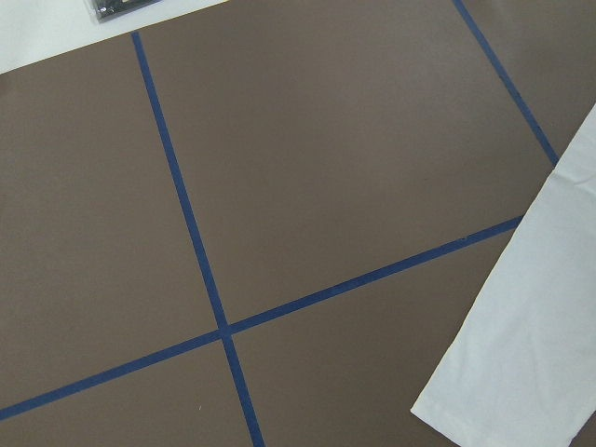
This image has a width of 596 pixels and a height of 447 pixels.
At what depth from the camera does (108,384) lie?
0.423 meters

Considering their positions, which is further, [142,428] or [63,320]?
[63,320]

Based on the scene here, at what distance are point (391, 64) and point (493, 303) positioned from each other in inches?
11.76

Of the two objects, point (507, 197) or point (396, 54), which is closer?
point (507, 197)

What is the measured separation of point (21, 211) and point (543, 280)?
56.2 centimetres

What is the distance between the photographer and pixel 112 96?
1.719 feet

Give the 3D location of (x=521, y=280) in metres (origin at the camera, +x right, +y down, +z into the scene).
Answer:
(0.225, 0.055, 0.438)

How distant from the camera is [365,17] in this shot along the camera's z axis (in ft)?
1.795

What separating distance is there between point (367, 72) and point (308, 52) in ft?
0.252

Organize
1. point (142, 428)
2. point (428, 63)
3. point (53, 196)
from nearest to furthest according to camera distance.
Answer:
1. point (142, 428)
2. point (53, 196)
3. point (428, 63)

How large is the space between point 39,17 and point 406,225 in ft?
1.911

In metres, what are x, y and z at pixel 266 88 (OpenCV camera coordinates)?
(-0.038, -0.165, 0.520)

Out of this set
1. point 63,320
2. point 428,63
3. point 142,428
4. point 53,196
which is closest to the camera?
point 142,428

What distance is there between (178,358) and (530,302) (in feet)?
1.161

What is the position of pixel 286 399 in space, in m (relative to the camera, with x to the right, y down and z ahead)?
(-0.012, 0.165, 0.413)

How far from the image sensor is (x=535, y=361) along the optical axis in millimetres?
414

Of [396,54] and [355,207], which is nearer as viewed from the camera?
[355,207]

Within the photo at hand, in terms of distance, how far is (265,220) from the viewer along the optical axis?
0.469 meters

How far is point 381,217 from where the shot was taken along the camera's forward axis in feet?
1.526

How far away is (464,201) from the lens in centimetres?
46.7

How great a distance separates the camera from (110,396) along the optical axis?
419mm

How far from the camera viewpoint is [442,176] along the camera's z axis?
477 mm

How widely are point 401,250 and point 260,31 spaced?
327 millimetres
